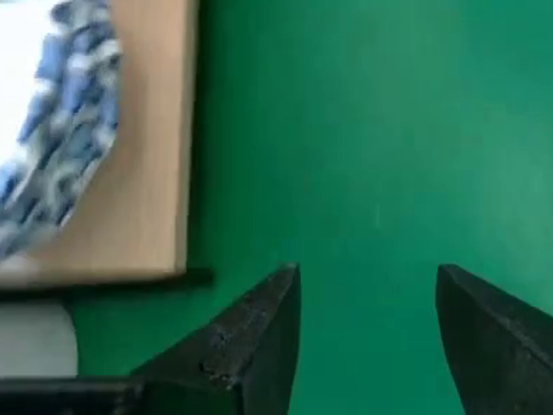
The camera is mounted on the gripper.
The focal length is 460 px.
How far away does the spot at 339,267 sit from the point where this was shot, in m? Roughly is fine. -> 0.26 metres, roughly.
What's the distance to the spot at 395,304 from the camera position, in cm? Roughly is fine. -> It's roughly 25 centimetres from the lens.
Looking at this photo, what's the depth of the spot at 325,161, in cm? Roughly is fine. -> About 27 centimetres.
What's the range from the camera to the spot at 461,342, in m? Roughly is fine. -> It's about 0.09 metres away.
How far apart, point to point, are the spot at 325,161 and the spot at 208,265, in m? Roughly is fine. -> I'd say 0.10 metres.
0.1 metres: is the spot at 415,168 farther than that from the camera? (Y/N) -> Y
